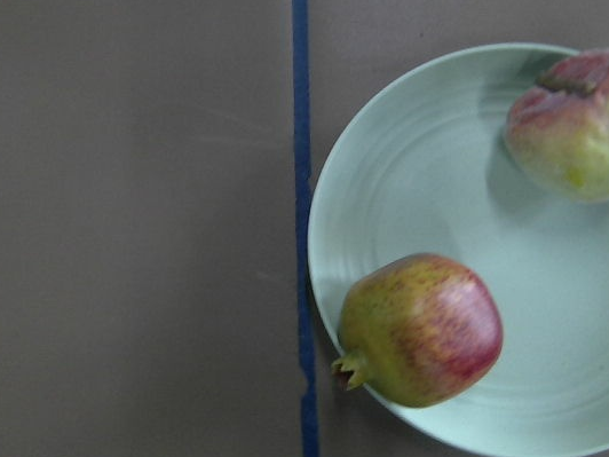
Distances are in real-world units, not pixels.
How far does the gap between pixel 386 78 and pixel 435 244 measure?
10.9cm

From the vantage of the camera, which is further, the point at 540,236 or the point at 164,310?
the point at 164,310

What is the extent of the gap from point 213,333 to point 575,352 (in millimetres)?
213

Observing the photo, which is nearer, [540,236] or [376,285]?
[376,285]

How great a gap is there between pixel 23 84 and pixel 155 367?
8.18 inches

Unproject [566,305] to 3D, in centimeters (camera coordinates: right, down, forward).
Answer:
(15.1, 4.4, 31.0)

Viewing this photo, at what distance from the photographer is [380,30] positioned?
33.5 cm

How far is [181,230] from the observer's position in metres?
0.336

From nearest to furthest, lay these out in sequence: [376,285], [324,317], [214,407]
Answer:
[376,285], [324,317], [214,407]

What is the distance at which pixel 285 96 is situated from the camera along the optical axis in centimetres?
33.7

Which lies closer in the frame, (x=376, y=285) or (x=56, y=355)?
(x=376, y=285)

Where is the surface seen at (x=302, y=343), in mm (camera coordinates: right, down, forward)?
(-1, 70, 326)

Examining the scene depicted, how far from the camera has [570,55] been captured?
292 millimetres

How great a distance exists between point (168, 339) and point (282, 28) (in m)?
0.212

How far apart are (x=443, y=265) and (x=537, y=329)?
94 mm

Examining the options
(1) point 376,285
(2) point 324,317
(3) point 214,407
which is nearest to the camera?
(1) point 376,285

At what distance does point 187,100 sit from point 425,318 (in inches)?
8.15

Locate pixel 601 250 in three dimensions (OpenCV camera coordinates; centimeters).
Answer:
(17.2, 1.3, 30.9)

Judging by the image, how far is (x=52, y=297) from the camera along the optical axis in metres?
0.340

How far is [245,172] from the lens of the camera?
336mm

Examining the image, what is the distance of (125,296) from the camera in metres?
0.336

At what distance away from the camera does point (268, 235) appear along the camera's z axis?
0.332 meters

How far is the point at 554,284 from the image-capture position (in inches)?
12.23
